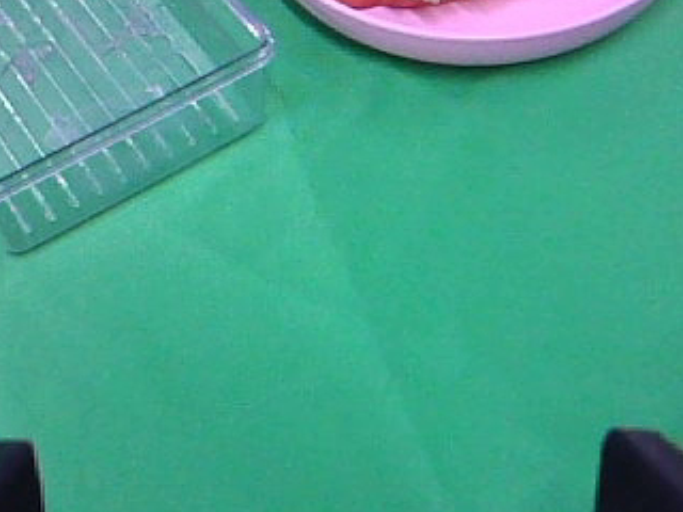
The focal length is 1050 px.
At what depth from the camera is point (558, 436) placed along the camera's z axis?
0.373 metres

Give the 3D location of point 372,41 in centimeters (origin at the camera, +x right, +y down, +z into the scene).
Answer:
(1.3, -9.3, 45.3)

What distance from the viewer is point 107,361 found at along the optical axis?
0.389 metres

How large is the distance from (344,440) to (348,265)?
2.85 inches

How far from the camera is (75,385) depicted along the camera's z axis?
385 mm

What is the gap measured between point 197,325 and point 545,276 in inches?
5.30

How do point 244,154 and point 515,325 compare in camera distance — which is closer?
point 515,325

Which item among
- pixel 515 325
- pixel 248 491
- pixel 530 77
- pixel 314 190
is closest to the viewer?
pixel 248 491

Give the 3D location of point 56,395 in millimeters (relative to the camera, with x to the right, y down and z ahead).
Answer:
(-104, 51, 382)

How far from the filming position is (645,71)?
462 mm

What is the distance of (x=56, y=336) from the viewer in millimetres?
396

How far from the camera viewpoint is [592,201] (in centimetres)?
42.5

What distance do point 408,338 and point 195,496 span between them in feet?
0.317

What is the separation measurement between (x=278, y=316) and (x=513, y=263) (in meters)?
0.094

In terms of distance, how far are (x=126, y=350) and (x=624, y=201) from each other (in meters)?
0.204

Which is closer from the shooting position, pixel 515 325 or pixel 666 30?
pixel 515 325

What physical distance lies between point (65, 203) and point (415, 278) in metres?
0.138

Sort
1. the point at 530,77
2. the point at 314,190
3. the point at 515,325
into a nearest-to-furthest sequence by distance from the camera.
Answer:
the point at 515,325, the point at 314,190, the point at 530,77

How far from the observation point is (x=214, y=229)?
1.380ft

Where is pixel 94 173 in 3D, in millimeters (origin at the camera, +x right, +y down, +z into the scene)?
(-95, -32, 401)

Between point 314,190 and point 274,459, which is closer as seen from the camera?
point 274,459

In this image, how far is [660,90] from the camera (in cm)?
45.6

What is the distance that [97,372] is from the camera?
38.7 centimetres
